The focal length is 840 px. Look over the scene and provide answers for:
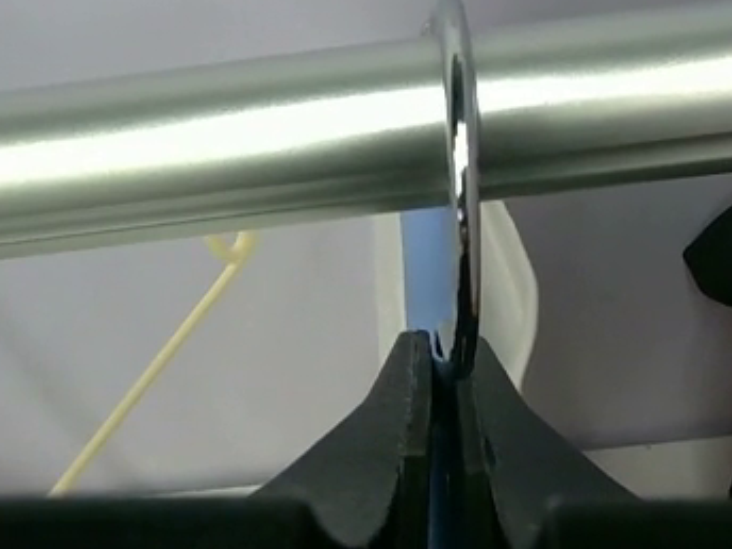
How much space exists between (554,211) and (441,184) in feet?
1.153

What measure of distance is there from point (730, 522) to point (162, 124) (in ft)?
0.257

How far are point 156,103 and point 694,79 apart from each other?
0.200 feet

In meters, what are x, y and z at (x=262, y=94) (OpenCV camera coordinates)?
(-0.011, -0.020, 0.095)

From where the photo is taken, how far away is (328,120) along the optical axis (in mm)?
93

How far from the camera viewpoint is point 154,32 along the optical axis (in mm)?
358

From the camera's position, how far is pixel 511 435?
0.095 m

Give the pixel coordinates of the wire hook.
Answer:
(452, 107)

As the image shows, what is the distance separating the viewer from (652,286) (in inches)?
18.78

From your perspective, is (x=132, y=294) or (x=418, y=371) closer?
(x=418, y=371)

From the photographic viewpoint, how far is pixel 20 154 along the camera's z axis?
0.098 m

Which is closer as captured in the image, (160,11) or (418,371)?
(418,371)

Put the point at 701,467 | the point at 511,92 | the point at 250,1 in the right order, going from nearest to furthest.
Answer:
1. the point at 511,92
2. the point at 250,1
3. the point at 701,467

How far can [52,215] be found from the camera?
0.325ft

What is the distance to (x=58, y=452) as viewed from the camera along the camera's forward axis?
2.096 feet

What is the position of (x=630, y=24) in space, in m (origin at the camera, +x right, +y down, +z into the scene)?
(0.031, -0.029, 0.093)

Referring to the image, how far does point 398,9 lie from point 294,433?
1.178ft

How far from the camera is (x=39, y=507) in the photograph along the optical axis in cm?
3.6
